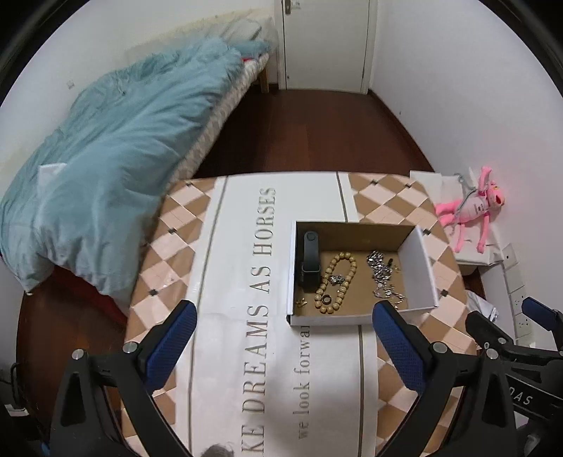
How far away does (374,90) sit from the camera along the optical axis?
5.414ft

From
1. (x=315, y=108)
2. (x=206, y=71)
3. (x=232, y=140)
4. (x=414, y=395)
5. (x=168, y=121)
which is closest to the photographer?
(x=414, y=395)

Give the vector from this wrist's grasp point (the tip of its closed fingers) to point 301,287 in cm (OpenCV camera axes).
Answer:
(2.6, 3.3, 16.4)

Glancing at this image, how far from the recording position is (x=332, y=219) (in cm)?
36.0

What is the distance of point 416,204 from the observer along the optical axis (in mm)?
374

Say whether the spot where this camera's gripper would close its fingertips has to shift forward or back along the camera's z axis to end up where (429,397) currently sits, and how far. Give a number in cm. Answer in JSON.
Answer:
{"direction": "back", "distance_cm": 9.0}

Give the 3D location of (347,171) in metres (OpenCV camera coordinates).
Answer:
(0.349, -0.366, 1.091)

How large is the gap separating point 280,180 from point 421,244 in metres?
0.282

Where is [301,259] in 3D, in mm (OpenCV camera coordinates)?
(25, 29, 299)

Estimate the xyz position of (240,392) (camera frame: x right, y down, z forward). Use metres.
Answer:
(-0.054, 0.195, 0.219)

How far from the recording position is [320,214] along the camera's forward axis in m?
0.365

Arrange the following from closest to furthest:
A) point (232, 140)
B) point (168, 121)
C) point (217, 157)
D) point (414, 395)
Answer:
1. point (414, 395)
2. point (168, 121)
3. point (217, 157)
4. point (232, 140)

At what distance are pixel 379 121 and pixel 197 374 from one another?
6.191ft

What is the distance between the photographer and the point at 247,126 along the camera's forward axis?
138.8 centimetres

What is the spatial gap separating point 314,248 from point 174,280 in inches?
8.67

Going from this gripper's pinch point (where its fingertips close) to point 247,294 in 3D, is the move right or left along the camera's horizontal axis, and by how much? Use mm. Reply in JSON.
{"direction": "left", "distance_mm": 50}

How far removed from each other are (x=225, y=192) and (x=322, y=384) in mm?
363

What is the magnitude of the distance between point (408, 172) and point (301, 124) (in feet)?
2.620

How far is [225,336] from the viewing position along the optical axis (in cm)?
26.1

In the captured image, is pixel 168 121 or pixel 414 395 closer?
pixel 414 395

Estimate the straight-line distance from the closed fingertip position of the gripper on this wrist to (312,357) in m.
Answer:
0.167

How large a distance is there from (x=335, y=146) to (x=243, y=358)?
1.271 m

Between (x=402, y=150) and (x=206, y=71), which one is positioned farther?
(x=402, y=150)

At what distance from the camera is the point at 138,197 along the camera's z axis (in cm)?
31.8

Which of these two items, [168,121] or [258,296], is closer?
[258,296]

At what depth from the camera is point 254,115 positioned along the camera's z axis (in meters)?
1.488

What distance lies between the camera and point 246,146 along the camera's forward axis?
4.059 ft
